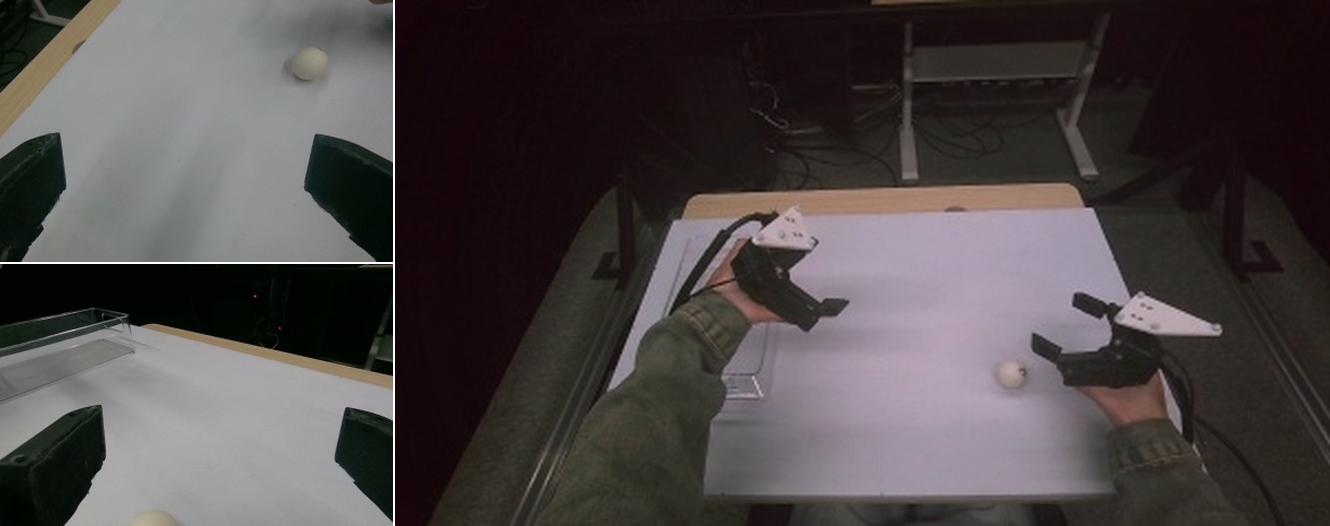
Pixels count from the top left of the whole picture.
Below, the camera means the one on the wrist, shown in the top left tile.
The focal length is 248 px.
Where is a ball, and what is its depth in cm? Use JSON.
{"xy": [310, 63], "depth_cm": 29.6}
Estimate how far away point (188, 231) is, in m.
0.249
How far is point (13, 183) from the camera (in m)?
0.059
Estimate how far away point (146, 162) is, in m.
0.297
